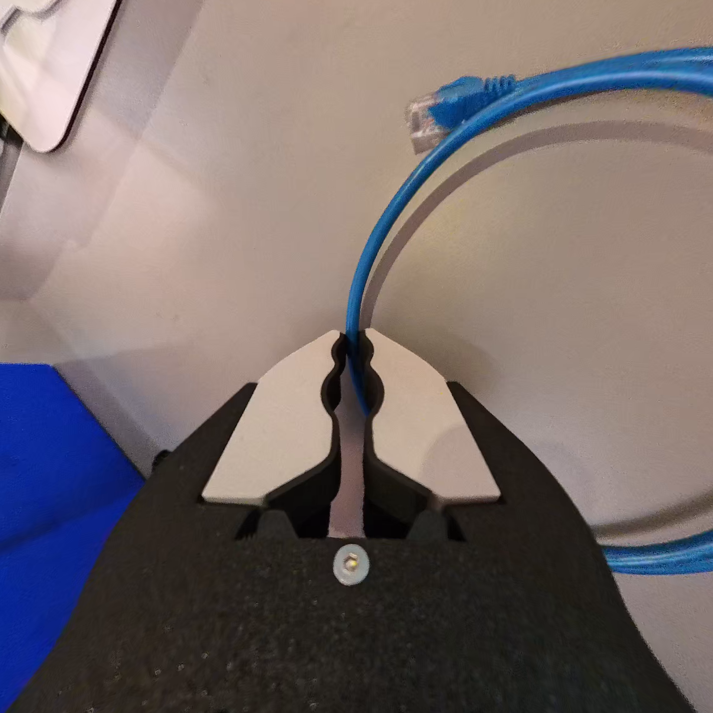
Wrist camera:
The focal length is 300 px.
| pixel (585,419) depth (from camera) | 11.6cm. |
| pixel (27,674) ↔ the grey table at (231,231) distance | 20.2cm. |
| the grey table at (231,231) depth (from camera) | 16.9cm. |
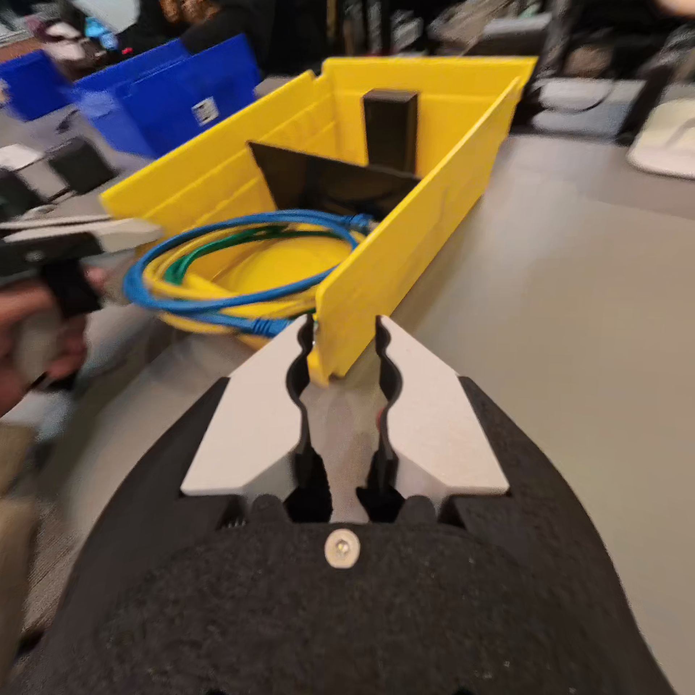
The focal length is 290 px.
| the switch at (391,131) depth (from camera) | 29.4cm. |
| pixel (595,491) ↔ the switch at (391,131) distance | 33.7cm. |
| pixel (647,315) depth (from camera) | 20.7cm. |
